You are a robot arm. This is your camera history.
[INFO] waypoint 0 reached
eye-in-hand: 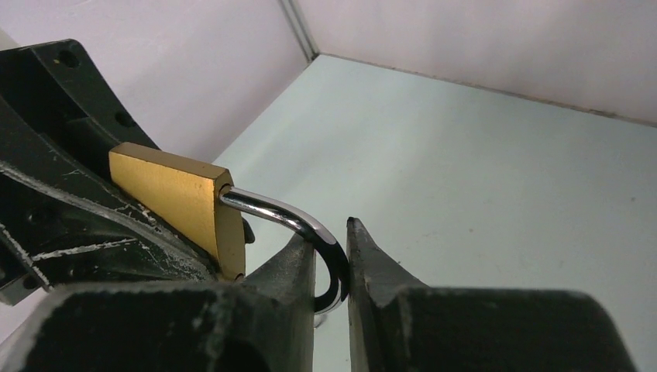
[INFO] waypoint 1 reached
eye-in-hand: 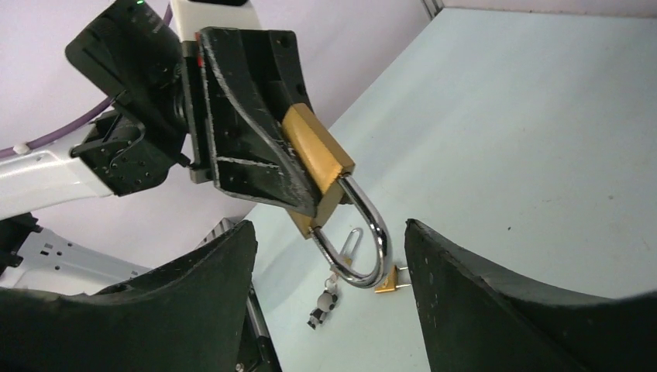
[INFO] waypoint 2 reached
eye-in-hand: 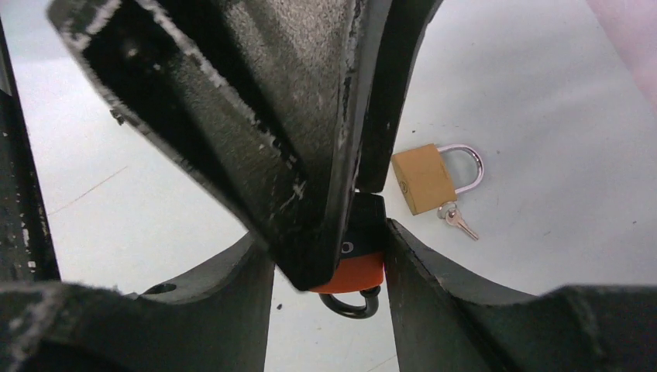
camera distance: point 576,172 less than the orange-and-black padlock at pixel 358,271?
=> Nope.
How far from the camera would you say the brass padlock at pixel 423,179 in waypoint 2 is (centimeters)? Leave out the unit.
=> 34.3
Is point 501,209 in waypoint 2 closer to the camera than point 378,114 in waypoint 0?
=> Yep.
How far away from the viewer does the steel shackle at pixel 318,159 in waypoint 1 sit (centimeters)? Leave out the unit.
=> 17.3
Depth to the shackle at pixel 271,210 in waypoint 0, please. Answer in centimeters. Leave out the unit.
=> 12.4
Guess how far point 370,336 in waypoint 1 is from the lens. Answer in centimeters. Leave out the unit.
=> 43.7
